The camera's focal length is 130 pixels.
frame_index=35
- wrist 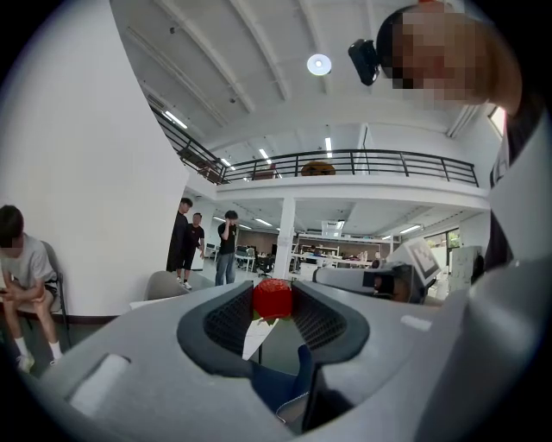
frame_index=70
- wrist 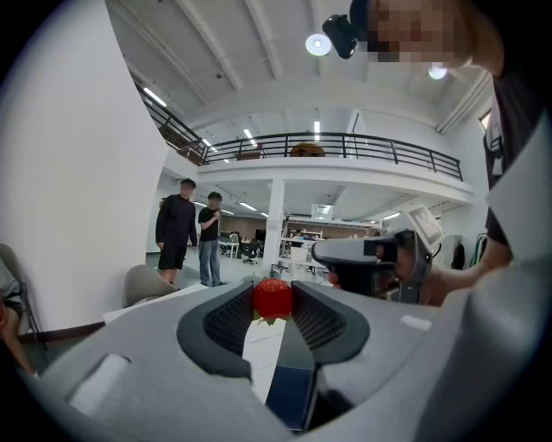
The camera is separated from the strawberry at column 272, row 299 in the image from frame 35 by 0.10 metres.
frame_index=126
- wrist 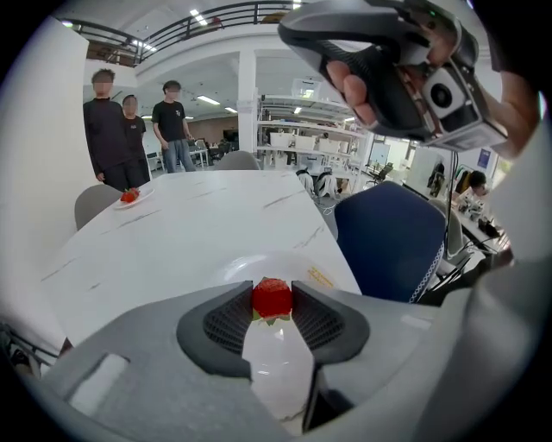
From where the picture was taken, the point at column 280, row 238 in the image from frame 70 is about 2.51 metres away.
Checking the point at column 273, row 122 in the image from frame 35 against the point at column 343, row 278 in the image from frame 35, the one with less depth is the point at column 343, row 278 in the image from frame 35.
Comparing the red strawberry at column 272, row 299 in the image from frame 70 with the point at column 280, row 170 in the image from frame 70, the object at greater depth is the point at column 280, row 170 in the image from frame 70.
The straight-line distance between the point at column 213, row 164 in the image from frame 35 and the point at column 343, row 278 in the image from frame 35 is 4.69 metres.
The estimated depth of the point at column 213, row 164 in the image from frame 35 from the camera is 3.91 metres.
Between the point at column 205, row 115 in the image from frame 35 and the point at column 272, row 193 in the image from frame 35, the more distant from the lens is the point at column 205, row 115 in the image from frame 35.
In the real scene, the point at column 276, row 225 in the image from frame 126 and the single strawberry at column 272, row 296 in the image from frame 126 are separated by 0.16 metres, point to point.
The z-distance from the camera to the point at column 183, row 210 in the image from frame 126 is 0.27 metres.
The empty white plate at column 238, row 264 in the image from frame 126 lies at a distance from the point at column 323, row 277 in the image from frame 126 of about 0.11 metres.
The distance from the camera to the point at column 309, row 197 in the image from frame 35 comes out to 2.71 metres.
